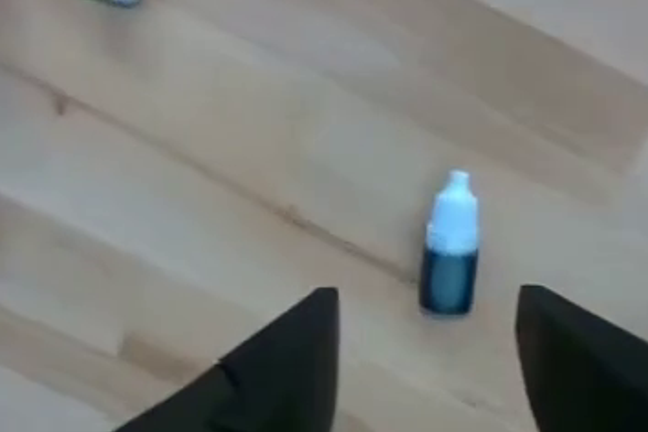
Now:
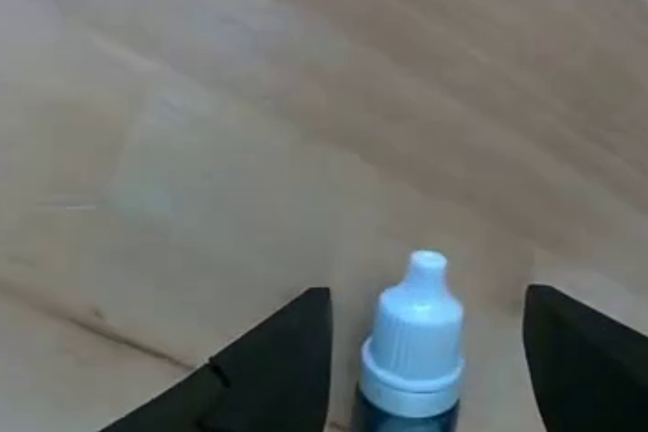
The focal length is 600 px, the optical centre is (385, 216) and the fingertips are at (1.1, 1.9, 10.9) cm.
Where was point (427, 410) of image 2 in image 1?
[461, 251]
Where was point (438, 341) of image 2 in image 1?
[464, 214]
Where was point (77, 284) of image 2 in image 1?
[284, 192]
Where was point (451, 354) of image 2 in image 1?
[473, 222]
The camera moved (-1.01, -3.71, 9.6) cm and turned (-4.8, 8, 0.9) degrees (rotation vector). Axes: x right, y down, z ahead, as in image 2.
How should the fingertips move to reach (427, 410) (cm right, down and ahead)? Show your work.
Match in image 1: (461, 251)
Lens distortion: small
Without the rotation = (461, 251) rotated by (4.8, -8, -0.9) degrees = (377, 200)
Disparity in y = 200 - 410 = -210 px
Pixels from centre = 200 - 216 = -16 px
Depth = (focal length * move down - pixels from centre * move ahead) / disparity = (600 * (-3.71) - (-16) * 9.6) / (-210) = (-2226 - (-153.6)) / (-210) = -2072.4 / (-210) = 9.9 cm
Right of the camera = (x - centre x) * depth / focal length = (427 - 385) * 9.9 / 600 = 0.7 cm
Down from the camera = (y - centre y) * depth / focal length = (410 - 216) * 9.9 / 600 = 3.2 cm
Offset = (right, down, depth) - fingertips = (0.7, 3.2, 9.9) - (1.1, 1.9, 10.9) = (-0.4, 1.3, -1.0) cm
Between the fingers? yes
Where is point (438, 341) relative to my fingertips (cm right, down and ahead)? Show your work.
Match in image 1: (464, 214)
Lens distortion: small
Without the rotation = (464, 214) rotated by (4.8, -8, -0.9) degrees = (379, 163)
Disparity in y = 163 - 341 = -178 px
Pixels from centre = 163 - 216 = -53 px
Depth = (focal length * move down - pixels from centre * move ahead) / disparity = (600 * (-3.71) - (-53) * 9.6) / (-178) = (-2226 - (-508.8)) / (-178) = -1717.2 / (-178) = 9.6 cm
Right of the camera = (x - centre x) * depth / focal length = (438 - 385) * 9.6 / 600 = 0.8 cm
Down from the camera = (y - centre y) * depth / focal length = (341 - 216) * 9.6 / 600 = 2.0 cm
Offset = (right, down, depth) - fingertips = (0.8, 2.0, 9.6) - (1.1, 1.9, 10.9) = (-0.3, 0.1, -1.3) cm
Between the fingers? yes
